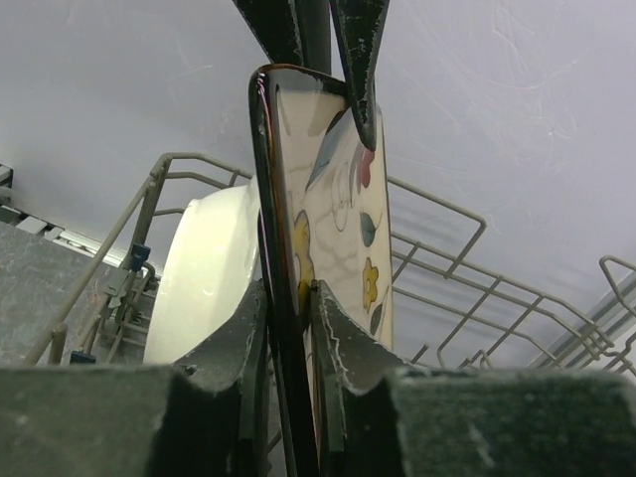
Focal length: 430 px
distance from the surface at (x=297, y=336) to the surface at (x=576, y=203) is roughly 0.456 meters
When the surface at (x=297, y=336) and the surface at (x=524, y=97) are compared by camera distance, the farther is the surface at (x=524, y=97).
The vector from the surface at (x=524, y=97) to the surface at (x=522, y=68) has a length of 0.028 meters.
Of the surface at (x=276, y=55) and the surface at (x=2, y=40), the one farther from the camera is the surface at (x=2, y=40).
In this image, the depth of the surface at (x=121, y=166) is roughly 0.473 meters.
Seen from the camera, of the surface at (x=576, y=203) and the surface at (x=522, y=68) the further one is the surface at (x=576, y=203).
